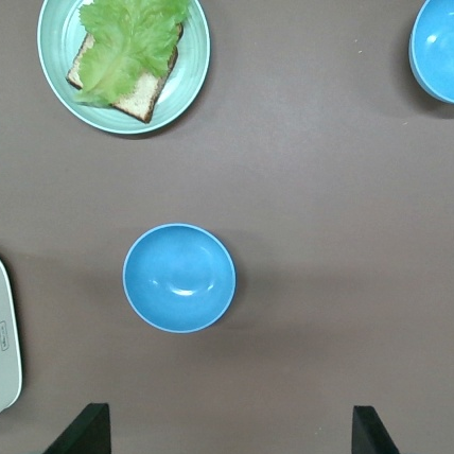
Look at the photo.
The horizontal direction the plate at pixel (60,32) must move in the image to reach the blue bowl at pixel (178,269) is right.
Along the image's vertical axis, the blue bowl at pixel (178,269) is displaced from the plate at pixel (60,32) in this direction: down.
